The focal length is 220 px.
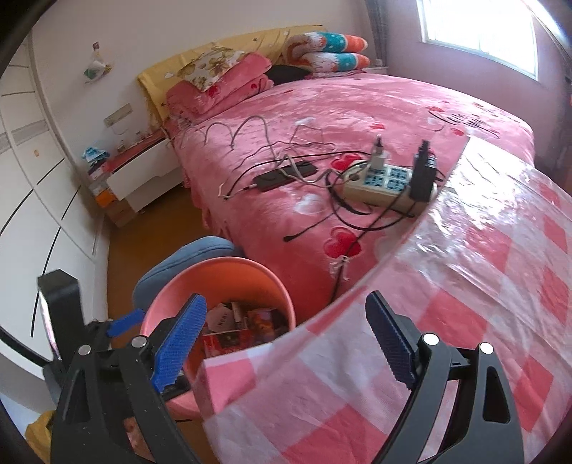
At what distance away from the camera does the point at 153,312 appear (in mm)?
258

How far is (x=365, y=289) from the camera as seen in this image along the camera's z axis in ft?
0.506

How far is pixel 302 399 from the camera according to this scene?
11.0 centimetres

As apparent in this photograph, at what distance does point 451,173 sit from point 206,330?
1.527 feet

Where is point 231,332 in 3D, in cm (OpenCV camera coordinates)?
(-8.8, 16.1, 32.2)

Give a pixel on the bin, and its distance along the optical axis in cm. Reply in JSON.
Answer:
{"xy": [222, 275], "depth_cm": 31.6}

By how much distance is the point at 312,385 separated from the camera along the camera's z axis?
0.115 metres

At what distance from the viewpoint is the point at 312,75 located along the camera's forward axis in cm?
144.7

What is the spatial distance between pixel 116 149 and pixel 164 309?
5.970 feet

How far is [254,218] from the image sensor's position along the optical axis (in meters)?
0.412

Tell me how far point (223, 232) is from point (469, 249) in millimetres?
495

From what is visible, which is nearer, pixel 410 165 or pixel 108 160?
pixel 410 165

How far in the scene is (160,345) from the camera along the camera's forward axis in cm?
6.7

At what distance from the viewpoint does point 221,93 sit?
1.117 metres

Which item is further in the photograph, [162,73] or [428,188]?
[162,73]

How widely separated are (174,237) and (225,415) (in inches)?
49.25

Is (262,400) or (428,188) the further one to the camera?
(428,188)

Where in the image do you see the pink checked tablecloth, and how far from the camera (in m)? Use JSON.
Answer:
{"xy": [465, 321], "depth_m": 0.113}

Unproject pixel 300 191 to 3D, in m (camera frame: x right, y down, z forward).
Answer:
(0.028, -0.077, 0.420)
